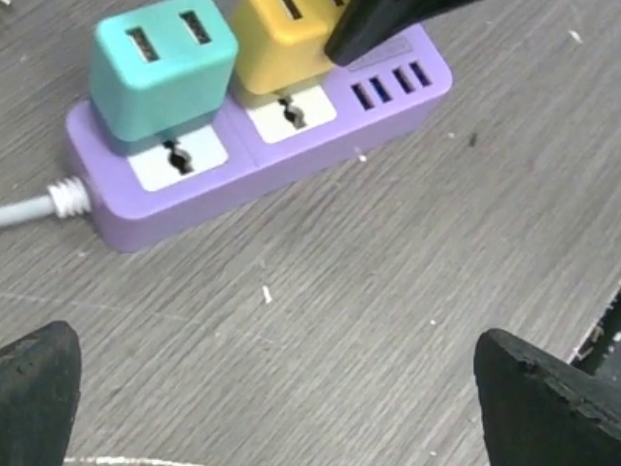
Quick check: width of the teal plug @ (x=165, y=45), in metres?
Approximately 0.049 m.
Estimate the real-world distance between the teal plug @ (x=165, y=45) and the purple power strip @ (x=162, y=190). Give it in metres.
Approximately 0.051 m.
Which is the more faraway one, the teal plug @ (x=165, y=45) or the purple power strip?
The purple power strip.
